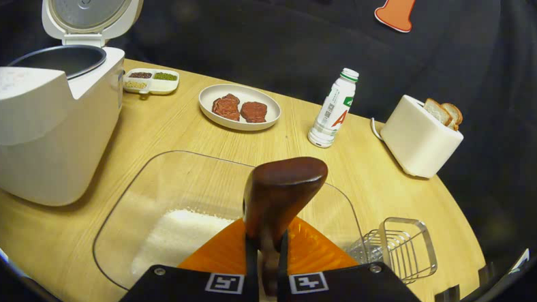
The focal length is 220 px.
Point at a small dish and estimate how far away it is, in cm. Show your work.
Pixel: (217, 91)
Edge pixels: (199, 99), (279, 115)
Apparent span = sqrt((279 - 199)^2 + (115 - 99)^2) = 82 px
True span ≈ 20.8 cm
Distance from the camera = focal length * true span / apparent span = 220 * 20.8 / 82 = 55.8 cm
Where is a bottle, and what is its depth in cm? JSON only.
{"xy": [337, 103], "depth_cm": 43.5}
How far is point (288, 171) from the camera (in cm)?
8.3
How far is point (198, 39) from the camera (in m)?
0.732
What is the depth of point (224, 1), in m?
0.645
